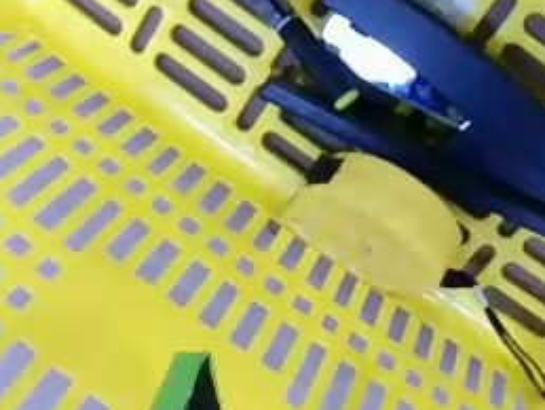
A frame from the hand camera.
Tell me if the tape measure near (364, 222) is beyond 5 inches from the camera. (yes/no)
yes
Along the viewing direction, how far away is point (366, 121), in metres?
0.267 metres
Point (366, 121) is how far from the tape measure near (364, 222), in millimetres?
36 millimetres
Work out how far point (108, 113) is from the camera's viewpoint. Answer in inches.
11.6 inches
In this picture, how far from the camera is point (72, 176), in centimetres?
25.8 centimetres
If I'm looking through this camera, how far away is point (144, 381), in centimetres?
21.4 centimetres
